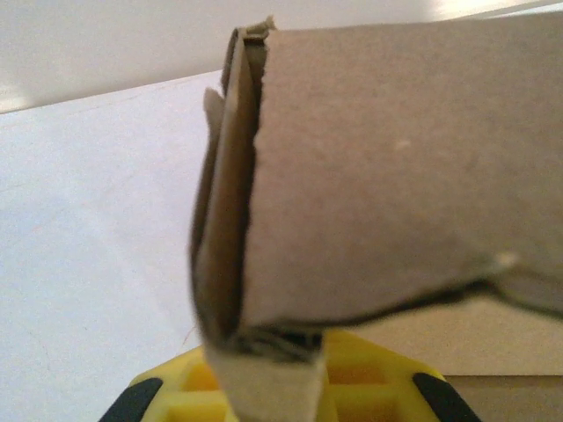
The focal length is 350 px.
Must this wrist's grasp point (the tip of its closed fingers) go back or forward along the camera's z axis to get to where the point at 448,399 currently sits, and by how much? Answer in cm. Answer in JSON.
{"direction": "back", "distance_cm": 3.7}

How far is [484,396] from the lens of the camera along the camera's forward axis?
0.151m

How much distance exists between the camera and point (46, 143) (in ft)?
1.079

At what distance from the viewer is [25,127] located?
35.4cm

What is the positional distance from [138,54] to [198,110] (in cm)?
10.9

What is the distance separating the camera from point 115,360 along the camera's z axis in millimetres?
181

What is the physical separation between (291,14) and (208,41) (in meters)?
0.098

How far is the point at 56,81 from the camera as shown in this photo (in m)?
0.374

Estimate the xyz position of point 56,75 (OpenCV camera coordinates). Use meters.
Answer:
(-0.244, -0.146, 0.370)

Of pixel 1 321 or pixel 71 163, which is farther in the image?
pixel 71 163

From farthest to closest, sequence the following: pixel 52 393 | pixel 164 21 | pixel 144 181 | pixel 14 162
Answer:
1. pixel 164 21
2. pixel 14 162
3. pixel 144 181
4. pixel 52 393

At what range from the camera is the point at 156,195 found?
0.264 meters

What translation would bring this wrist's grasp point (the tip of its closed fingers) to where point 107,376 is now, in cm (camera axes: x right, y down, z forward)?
(-9.1, 5.0, 8.2)

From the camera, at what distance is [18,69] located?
35.8cm

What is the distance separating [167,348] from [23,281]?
0.117m

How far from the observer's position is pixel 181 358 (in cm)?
7.2

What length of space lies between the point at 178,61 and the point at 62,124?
0.141 meters

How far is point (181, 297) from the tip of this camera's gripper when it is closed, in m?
0.126

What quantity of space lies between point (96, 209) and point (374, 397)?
257 mm

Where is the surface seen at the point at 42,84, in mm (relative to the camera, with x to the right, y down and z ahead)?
(-261, -137, 373)

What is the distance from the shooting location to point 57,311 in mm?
204

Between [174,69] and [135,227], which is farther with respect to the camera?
[174,69]

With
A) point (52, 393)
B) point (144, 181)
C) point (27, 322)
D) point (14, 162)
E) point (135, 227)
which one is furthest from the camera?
point (14, 162)

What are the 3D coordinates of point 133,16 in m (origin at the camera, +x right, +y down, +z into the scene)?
(-0.152, -0.198, 0.349)

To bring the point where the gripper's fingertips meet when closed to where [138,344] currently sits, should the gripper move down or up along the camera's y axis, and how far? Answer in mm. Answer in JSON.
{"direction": "down", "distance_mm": 37}

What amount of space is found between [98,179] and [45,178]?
5.2cm
